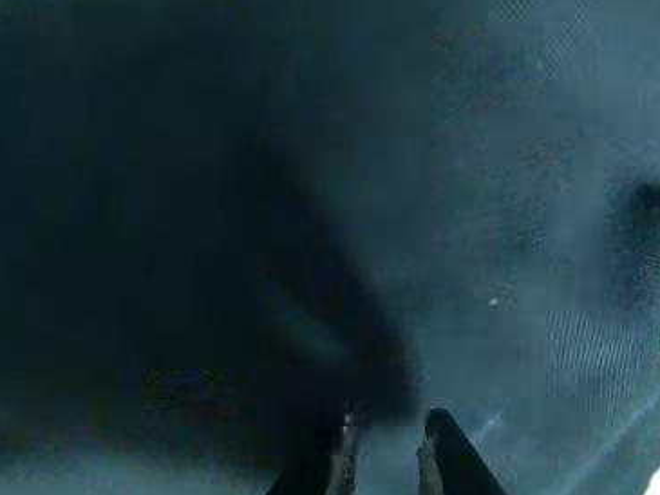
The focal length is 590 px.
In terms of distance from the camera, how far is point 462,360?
179 mm

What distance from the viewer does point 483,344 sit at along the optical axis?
0.585 feet

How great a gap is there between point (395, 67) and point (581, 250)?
82 millimetres

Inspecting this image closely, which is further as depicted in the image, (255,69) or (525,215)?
(525,215)

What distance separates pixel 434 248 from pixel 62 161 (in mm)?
98

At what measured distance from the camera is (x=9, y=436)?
0.15 metres

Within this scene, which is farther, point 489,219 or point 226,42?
point 489,219

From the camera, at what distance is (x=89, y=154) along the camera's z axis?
140 millimetres

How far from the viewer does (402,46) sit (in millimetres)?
148

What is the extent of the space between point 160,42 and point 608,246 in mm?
140

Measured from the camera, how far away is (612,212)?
17.6cm

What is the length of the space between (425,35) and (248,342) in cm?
9.4

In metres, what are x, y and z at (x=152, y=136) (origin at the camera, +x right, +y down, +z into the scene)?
(-0.042, -0.026, 0.142)

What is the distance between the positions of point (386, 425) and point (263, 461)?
0.123ft

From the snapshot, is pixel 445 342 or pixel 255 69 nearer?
pixel 255 69

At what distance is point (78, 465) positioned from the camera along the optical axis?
0.16 metres

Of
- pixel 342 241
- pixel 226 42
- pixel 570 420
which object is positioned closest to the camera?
pixel 226 42

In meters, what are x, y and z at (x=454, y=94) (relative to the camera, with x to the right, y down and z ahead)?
(0.034, -0.041, 0.155)

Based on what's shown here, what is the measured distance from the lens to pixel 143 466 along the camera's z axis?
0.16 m

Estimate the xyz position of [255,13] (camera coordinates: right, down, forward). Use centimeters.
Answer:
(-1.7, -5.5, 13.9)

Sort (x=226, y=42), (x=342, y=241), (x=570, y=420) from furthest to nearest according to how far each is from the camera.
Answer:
(x=570, y=420), (x=342, y=241), (x=226, y=42)

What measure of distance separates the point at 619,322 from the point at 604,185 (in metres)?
0.04

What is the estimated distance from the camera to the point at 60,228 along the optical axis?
143mm
